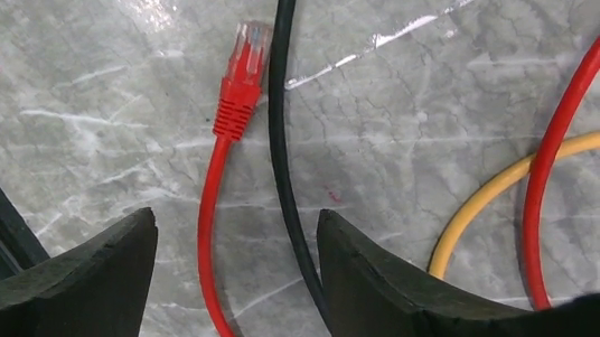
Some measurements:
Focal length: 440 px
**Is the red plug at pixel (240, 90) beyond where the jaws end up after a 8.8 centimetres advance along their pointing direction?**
No.

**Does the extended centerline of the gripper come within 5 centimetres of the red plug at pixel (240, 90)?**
Yes.

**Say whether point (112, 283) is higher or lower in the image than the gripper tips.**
Lower.

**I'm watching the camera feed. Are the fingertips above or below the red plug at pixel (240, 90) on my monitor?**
Below.

